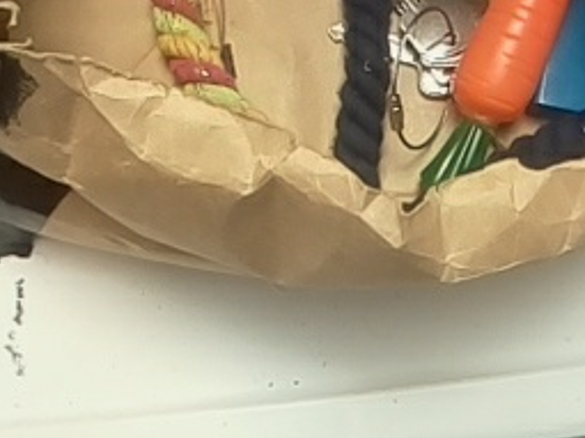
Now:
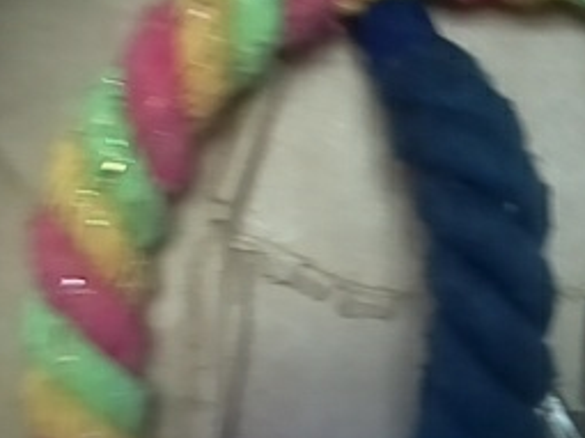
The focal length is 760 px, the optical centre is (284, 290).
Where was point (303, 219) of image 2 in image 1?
out of view
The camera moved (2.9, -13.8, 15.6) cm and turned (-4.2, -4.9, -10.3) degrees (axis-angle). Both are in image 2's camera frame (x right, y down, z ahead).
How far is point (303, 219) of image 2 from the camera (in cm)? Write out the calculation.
Same point in image 1: out of view, so can't triangulate
Depth ≈ 12.3 cm
